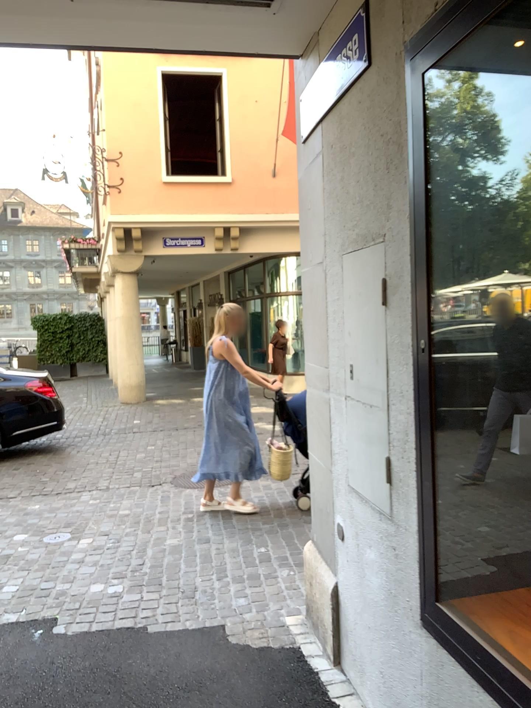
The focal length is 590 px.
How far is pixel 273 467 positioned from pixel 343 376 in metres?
2.73

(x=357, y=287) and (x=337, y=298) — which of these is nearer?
(x=357, y=287)

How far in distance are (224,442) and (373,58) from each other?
3408 millimetres

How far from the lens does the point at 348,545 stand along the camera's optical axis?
2352 millimetres

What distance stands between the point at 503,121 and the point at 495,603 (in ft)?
4.43

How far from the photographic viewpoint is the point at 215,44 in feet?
7.86

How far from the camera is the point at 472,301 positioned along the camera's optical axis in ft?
5.53

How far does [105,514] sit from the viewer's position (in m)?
4.81

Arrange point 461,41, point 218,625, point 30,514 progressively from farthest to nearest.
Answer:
point 30,514, point 218,625, point 461,41

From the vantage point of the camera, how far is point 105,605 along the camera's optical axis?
10.7 feet

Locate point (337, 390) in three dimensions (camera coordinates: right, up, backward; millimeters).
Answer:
(285, -153, -2391)

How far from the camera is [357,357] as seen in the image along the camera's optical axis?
2162 millimetres

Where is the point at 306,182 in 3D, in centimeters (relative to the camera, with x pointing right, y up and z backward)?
(18, 76, -266)

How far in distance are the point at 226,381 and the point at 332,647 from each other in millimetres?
2480

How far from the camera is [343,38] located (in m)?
2.09

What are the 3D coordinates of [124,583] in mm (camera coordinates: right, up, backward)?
(-844, -1375, -3523)

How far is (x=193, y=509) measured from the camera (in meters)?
4.94

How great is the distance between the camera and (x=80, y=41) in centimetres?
229

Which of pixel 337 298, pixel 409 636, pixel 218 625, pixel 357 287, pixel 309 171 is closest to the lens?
pixel 409 636

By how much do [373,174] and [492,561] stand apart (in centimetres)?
124

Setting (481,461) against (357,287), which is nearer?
(481,461)

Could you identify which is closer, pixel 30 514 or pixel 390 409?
pixel 390 409

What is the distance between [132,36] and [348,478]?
1.92m
